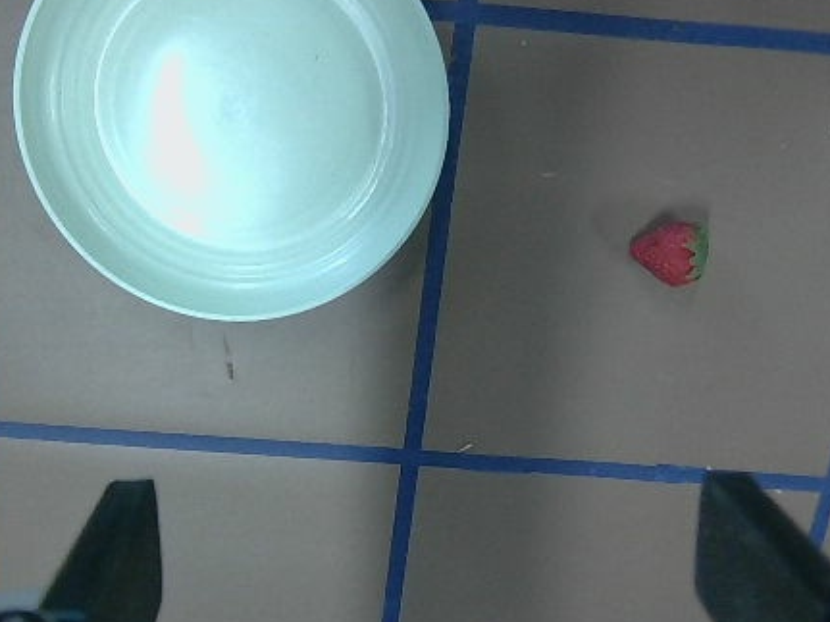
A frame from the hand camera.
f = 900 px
Would the left arm have the shorter reach to the plate near (233,97), if arms stood at the photo's left and right edges?
yes

Assuming grippers parked at each side edge of the image and the closer one picks things up, will the left gripper pick up the strawberry near (674,249)?
no

If this picture were projected onto a translucent screen, which side would the plate near (233,97) be on for someone watching from behind it: right or left?
right

